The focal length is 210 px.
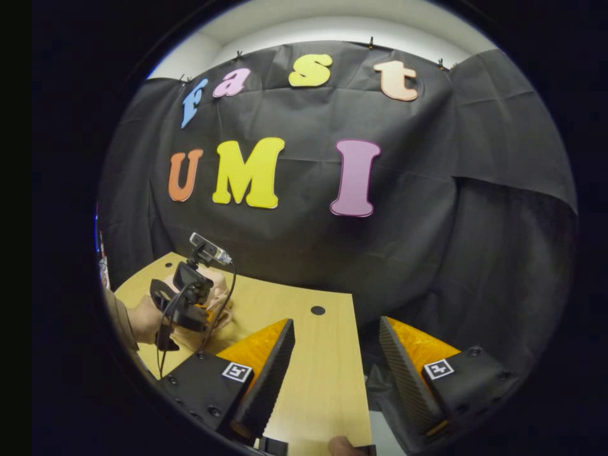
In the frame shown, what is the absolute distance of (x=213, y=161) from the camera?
0.84 meters

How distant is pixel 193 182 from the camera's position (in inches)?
34.90

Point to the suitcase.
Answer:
(218,297)

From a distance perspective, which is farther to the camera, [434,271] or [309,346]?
[434,271]

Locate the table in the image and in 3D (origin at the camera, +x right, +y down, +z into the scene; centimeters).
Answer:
(323, 379), at (3.3, 44.7, 40.4)

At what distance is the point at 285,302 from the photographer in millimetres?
762

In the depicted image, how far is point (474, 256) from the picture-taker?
58.7 centimetres

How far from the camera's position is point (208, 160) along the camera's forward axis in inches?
33.14

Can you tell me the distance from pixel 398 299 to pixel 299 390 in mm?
633

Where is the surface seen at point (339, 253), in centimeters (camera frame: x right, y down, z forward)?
(14.0, 11.2, 79.9)

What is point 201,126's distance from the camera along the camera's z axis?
81.3 cm

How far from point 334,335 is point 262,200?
620mm

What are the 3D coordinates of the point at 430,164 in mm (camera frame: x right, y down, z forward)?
(477, -298, 669)

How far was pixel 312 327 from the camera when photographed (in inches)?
24.69

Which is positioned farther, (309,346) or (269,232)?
(269,232)

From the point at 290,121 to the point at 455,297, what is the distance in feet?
3.44

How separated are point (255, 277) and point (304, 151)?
63.3 cm

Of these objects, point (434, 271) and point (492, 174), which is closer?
point (492, 174)

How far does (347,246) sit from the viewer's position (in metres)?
0.79
